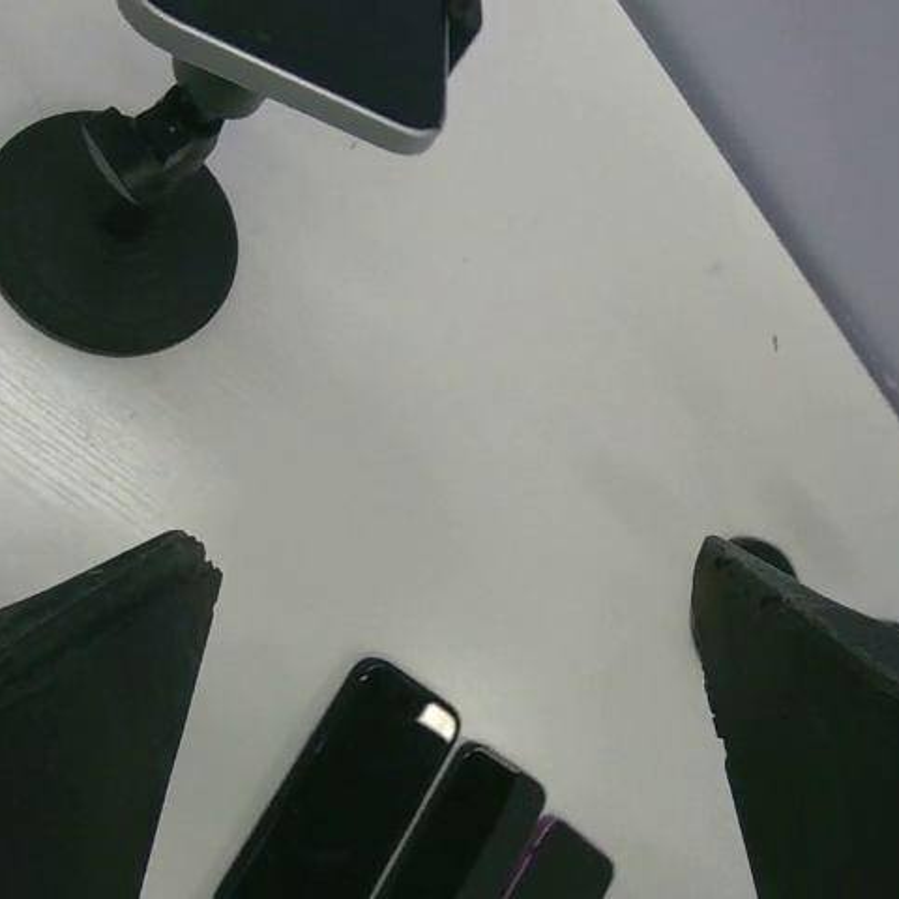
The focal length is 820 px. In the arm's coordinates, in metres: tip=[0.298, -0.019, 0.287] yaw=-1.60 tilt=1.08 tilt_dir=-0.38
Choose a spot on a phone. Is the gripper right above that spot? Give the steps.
Phone: pixel (315, 853)
Where the gripper would land: (155, 535)
Error right in the picture ≈ 0.082 m
Error up in the picture ≈ -0.164 m
Picture right, in the arm's axes = (cos(yaw), sin(yaw)) = (cos(-1.60), sin(-1.60)) = (-0.029, -1.000)
Picture up, in the arm's axes = (-sin(yaw), cos(yaw)) = (1.000, -0.029)
Move = error right · picture right + error up · picture up = 0.082 · (-0.029, -1.000) + (-0.164) · (1.000, -0.029) = (-0.166, -0.077) m
Target = tip + move = (0.298, -0.019) + (-0.166, -0.077) = (0.132, -0.096) m
Distance to move = √((-0.166)² + (-0.077)²) = 0.183 m
Lined up (within 0.02 m)? 0.183 ≥ 0.02, so no
